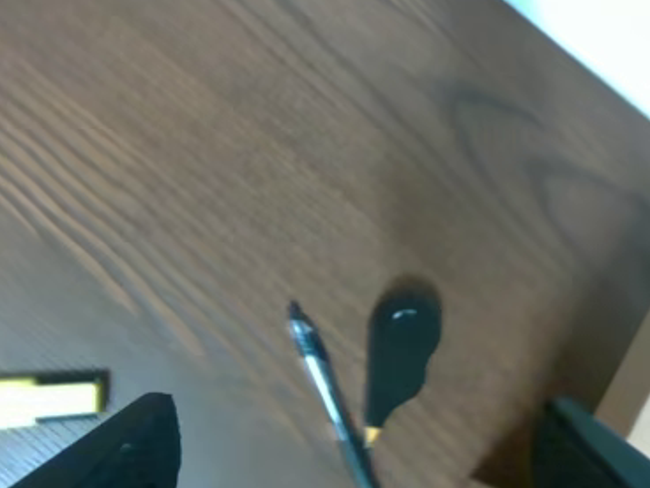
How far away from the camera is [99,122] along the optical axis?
37.4cm

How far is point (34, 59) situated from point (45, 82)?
0.69 inches

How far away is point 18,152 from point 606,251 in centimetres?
40.5

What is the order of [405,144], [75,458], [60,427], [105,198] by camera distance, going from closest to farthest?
[75,458] → [60,427] → [105,198] → [405,144]

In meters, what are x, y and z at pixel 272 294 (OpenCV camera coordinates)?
(-0.033, 0.032, 0.370)

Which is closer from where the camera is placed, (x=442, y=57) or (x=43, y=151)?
(x=43, y=151)

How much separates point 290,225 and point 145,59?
149mm

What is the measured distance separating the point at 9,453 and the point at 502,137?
14.76 inches

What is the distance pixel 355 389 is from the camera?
36.7 cm

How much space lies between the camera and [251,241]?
0.374 metres

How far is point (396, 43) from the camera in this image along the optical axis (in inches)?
16.42

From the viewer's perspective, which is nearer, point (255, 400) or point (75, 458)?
point (75, 458)

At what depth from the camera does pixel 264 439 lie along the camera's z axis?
354 mm

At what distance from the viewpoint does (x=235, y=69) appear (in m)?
0.394

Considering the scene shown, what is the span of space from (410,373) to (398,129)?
168 millimetres

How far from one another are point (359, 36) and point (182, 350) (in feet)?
0.822

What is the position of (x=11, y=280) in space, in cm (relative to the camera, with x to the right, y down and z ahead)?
(-18.6, 2.1, 34.9)

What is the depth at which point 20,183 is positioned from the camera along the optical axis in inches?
14.17

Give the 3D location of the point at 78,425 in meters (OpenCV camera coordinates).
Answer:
(-0.142, 0.104, 0.340)

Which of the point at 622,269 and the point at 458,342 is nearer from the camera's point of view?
the point at 458,342

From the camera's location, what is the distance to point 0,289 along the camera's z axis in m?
0.347

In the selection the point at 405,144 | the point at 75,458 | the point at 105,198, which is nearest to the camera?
the point at 75,458

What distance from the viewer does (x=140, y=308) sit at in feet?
1.172
